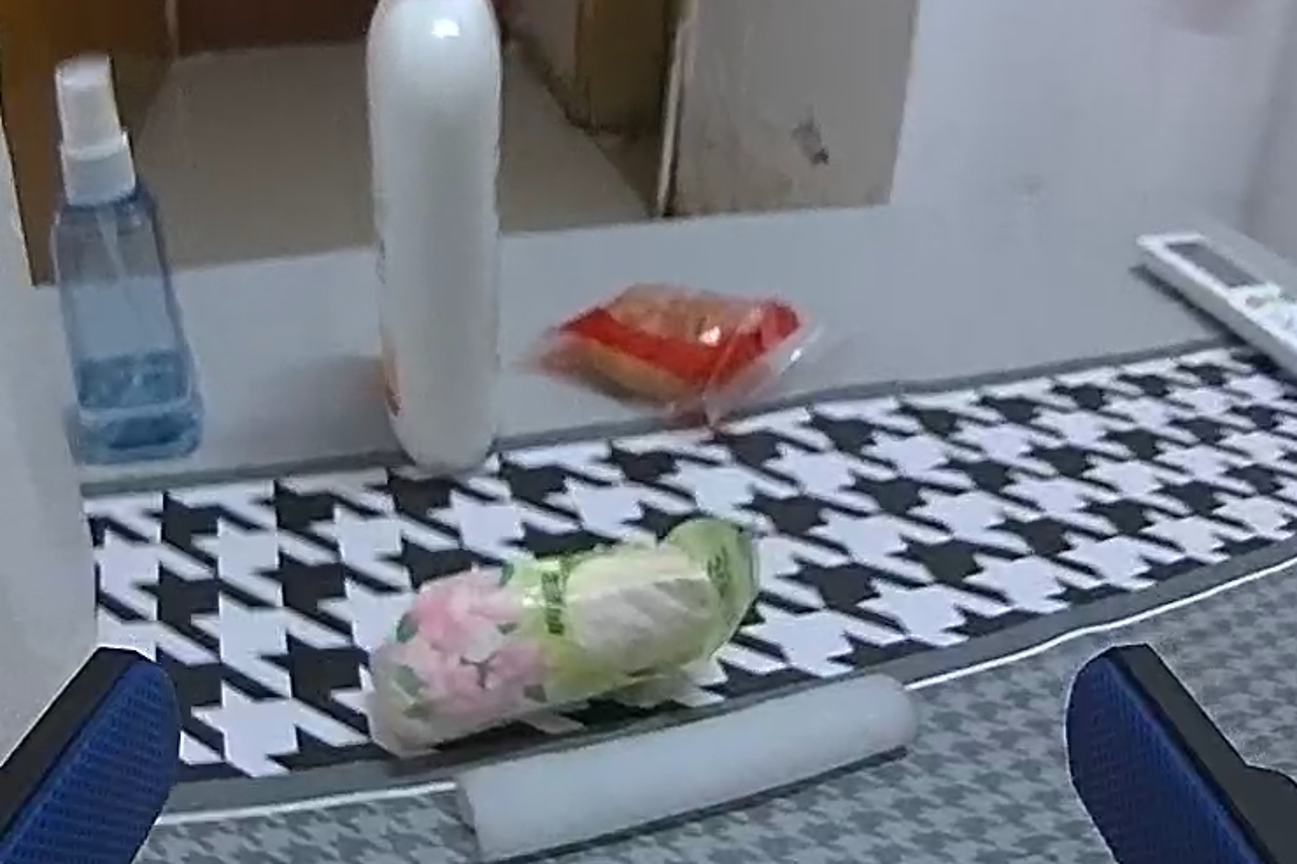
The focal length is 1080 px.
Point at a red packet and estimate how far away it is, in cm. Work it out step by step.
Pixel: (680, 340)
Opposite edges: (547, 334), (777, 362)
Size in the image = sqrt((777 - 547)^2 + (362 - 334)^2) = 232 px
Actual size: about 8.2 cm
Depth = focal length * actual size / size in the image = 1080 * 8.2 / 232 = 38.2 cm
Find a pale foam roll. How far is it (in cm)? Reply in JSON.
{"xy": [691, 771], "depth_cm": 22.7}
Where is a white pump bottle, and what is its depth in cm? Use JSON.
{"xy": [432, 242], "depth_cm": 29.5}
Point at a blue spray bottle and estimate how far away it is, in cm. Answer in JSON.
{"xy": [123, 314], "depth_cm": 31.0}
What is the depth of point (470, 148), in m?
0.29
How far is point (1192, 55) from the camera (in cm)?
146.3
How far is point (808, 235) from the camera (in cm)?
50.3
